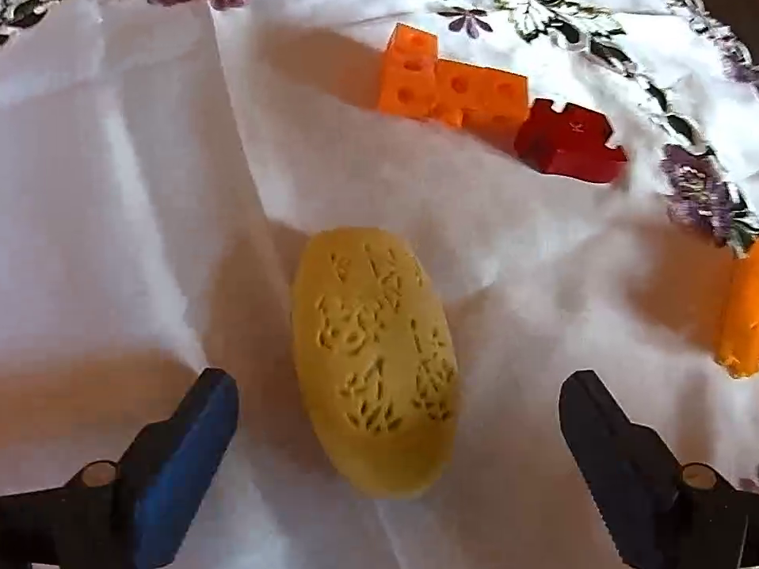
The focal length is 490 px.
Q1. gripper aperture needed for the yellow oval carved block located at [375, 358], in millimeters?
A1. 38 mm.

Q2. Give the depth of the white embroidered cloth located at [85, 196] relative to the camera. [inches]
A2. 5.7 in.

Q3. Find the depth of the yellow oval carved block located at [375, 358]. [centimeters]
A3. 10.7 cm.

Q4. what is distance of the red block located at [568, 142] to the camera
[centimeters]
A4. 18.8 cm.

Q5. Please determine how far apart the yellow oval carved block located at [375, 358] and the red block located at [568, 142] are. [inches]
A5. 5.1 in.

